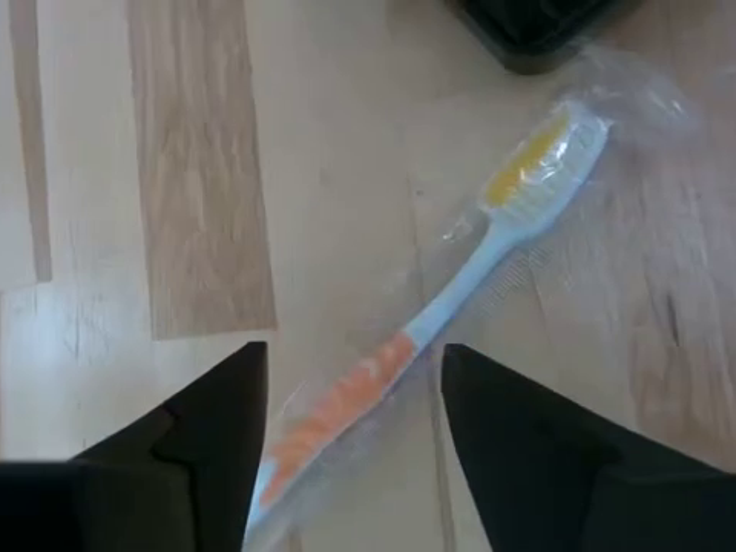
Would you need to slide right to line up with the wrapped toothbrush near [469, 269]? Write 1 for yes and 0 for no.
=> 1
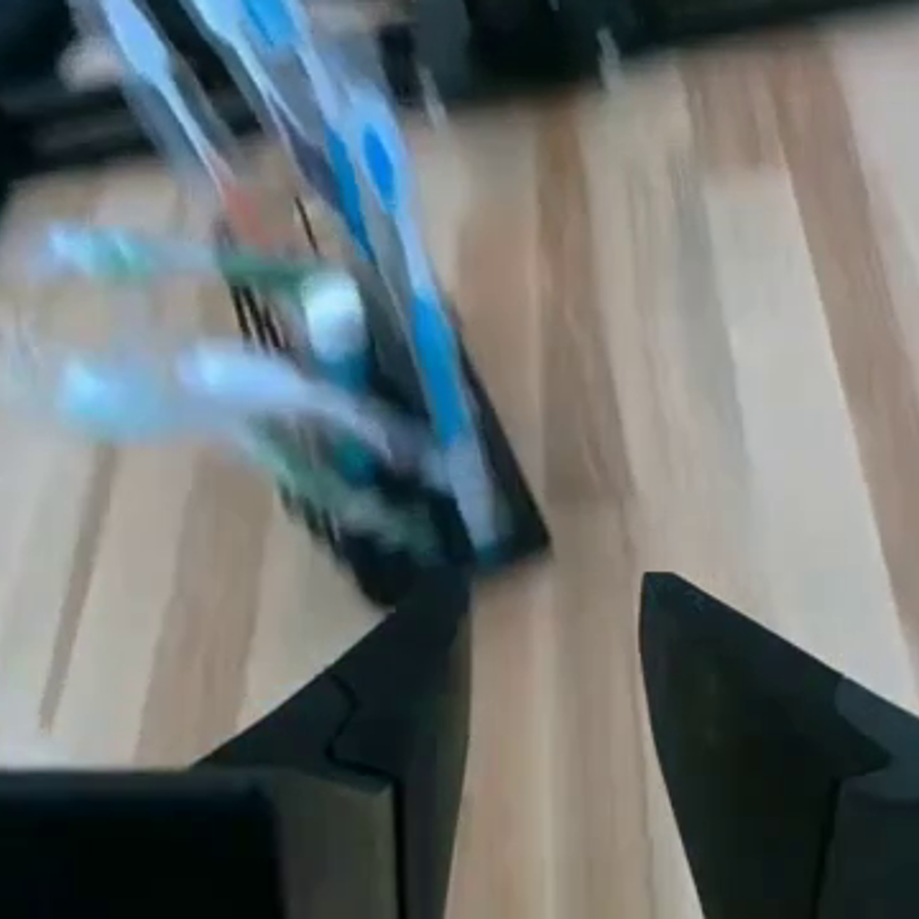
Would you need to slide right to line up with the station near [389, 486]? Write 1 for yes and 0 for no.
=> 0
